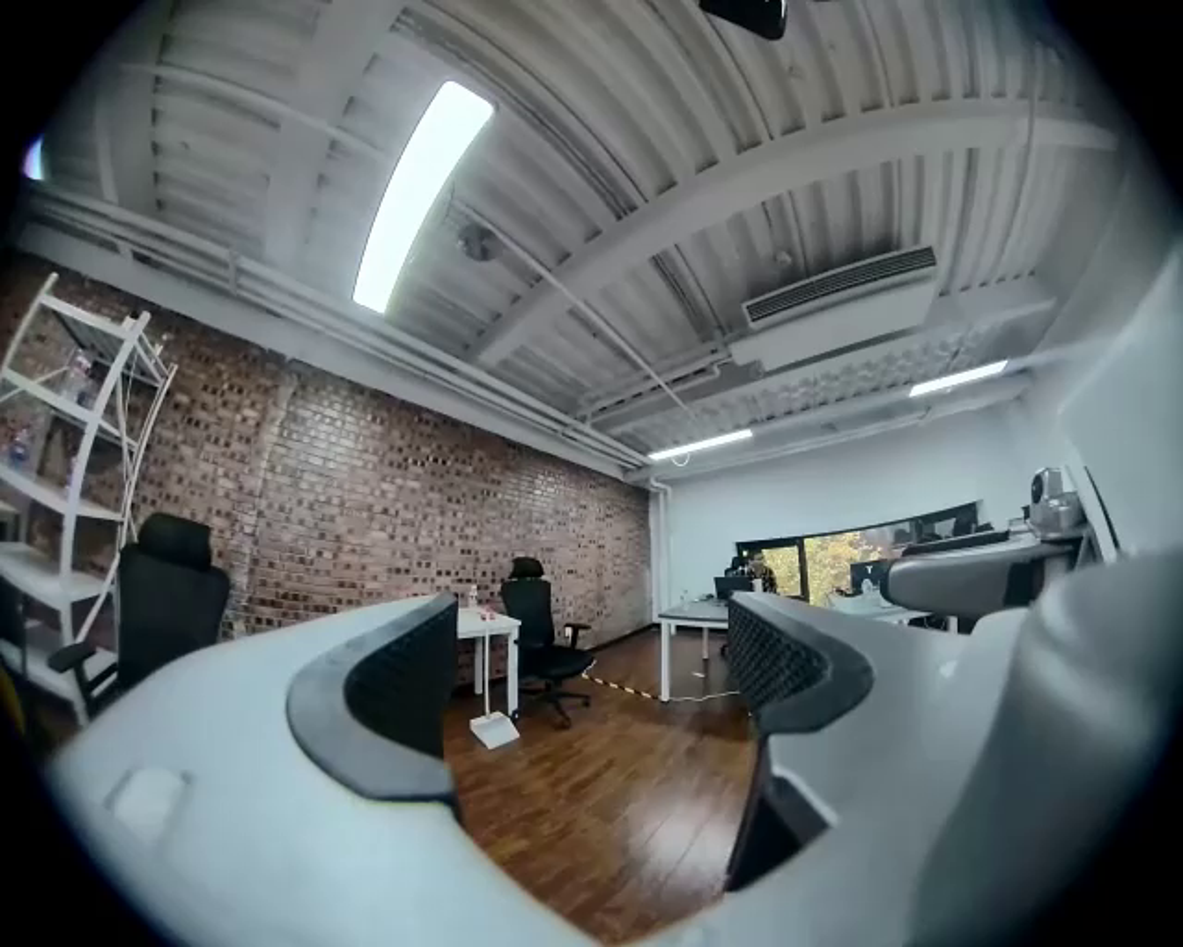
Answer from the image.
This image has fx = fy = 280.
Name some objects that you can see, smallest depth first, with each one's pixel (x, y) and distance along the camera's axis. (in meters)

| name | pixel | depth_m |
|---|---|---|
| white desk | [479, 626] | 1.529 |
| white desk | [707, 614] | 1.834 |
| black office chair | [525, 596] | 2.018 |
| computer monitor | [723, 587] | 2.418 |

